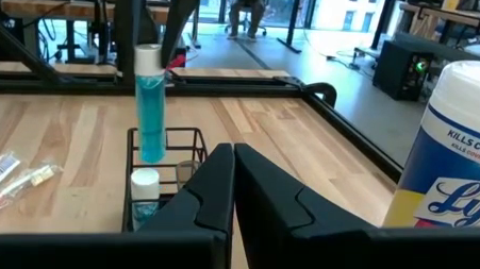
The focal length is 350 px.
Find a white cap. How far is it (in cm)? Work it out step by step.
Position in the image: (148, 51)
Opposite edges: (149, 44), (149, 76)
Span in pixels = 76 - 44 = 32 px
Physical span ≈ 2.3 cm
Depth = focal length × physical span / span in pixels = 350 × 2.3 / 32 = 25.2 cm
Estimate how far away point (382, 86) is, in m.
3.212
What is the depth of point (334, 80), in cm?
331.5
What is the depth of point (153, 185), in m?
0.265
